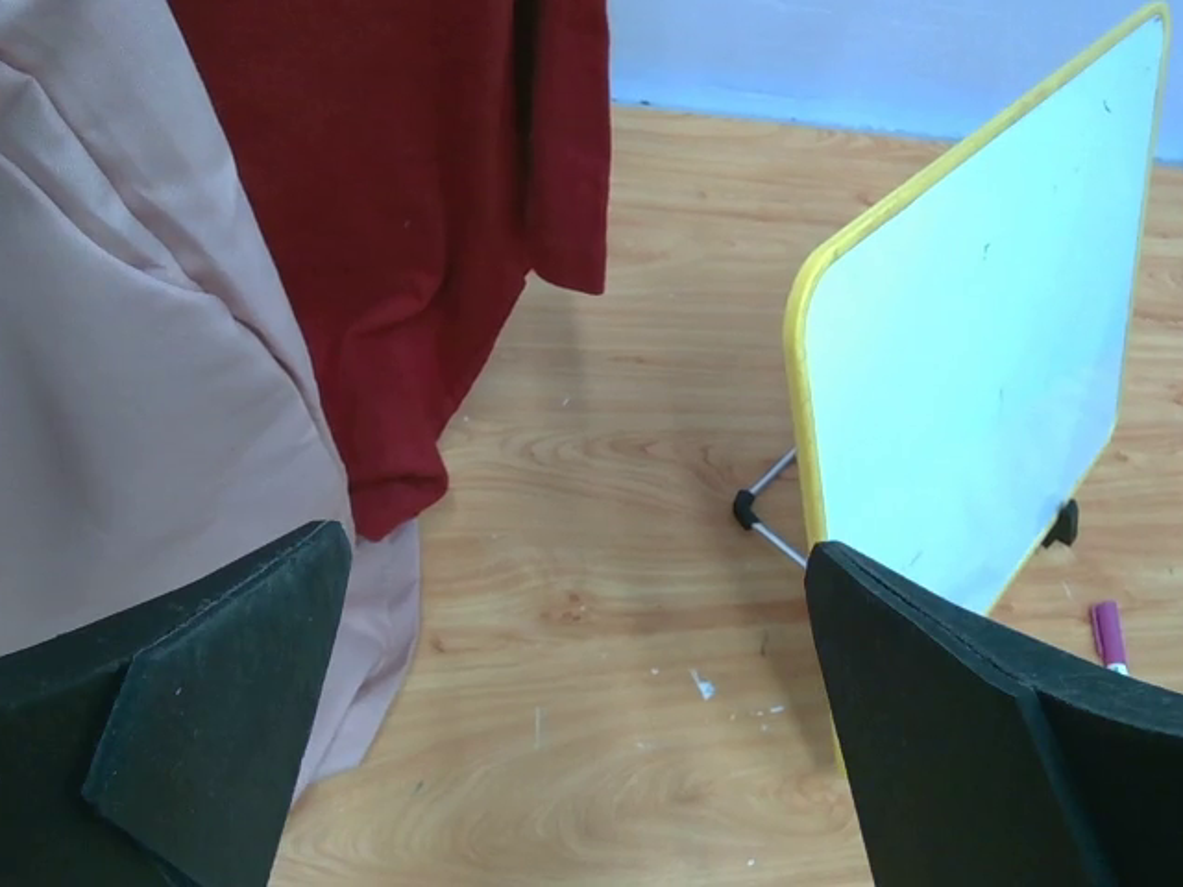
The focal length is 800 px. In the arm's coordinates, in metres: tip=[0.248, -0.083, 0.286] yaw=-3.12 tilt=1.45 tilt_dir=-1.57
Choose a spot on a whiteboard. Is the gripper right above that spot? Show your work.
Whiteboard: pixel (958, 309)
Spot straight below the gripper: (465, 798)
Offset right in the image ≈ 0.173 m
Offset up in the image ≈ 0.166 m
Image right, in the arm's axes = (cos(yaw), sin(yaw)) = (cos(-3.12), sin(-3.12)) = (-1.000, -0.022)
Image up, in the arm's axes = (-sin(yaw), cos(yaw)) = (0.022, -1.000)
Move = offset right · image right + offset up · image up = 0.173 · (-1.000, -0.022) + 0.166 · (0.022, -1.000) = (-0.169, -0.170) m
Goal = tip + move = (0.248, -0.083) + (-0.169, -0.170) = (0.079, -0.253) m
Distance to move = √((-0.169)² + (-0.170)²) = 0.240 m
Lined up (within 0.02 m)? 0.240 ≥ 0.02, so no
